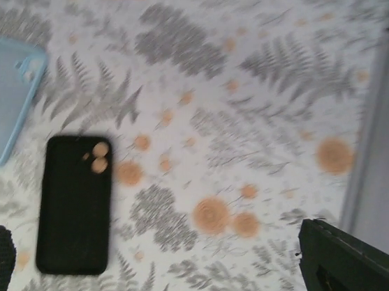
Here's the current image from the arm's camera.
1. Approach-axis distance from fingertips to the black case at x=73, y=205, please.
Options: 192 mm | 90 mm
192 mm
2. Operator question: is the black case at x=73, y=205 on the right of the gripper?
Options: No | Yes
No
